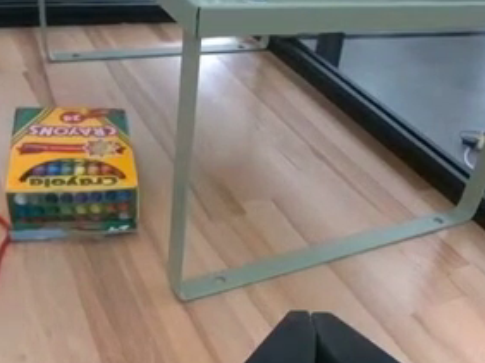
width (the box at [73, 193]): 7.2 centimeters.
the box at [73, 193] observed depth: 31.6 centimeters.
